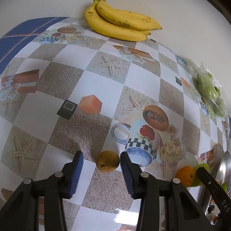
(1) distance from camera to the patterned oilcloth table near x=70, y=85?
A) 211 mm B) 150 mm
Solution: B
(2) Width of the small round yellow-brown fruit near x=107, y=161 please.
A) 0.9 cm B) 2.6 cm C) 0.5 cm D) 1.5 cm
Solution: B
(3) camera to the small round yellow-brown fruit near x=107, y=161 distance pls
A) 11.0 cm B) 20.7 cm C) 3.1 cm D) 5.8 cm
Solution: A
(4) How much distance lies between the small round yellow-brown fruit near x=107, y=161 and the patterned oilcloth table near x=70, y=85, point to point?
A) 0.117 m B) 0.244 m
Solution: A
